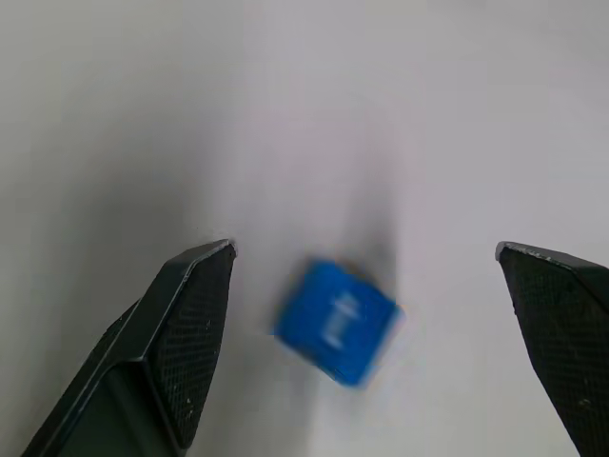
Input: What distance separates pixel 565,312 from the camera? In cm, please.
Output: 7.2 cm.
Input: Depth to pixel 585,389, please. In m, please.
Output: 0.067 m.
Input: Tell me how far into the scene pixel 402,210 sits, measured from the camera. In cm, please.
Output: 16.2 cm.
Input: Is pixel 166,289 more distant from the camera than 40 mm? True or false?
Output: True.
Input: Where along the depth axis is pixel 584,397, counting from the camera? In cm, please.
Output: 6.7 cm.
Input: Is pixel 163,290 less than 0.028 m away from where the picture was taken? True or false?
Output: False.
